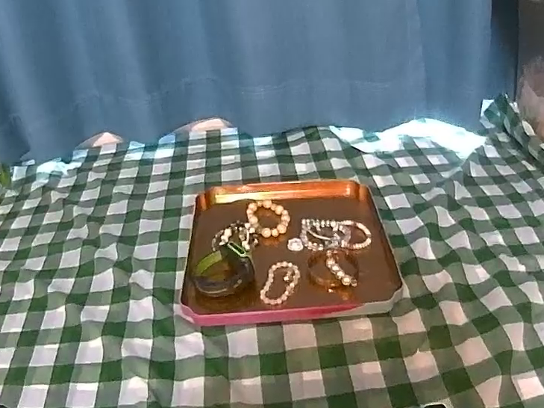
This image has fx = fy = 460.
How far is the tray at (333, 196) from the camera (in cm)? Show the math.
Real size ~ 26.1 cm
Edges: (187, 258), (389, 245)
Apparent size = sqrt((389 - 187)**2 + (258 - 245)**2) = 202 px
Depth = focal length * real size / apparent size = 460 * 26.1 / 202 = 59.4 cm
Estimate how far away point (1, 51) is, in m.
0.670
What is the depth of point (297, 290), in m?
0.523
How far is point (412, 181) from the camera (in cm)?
65.4
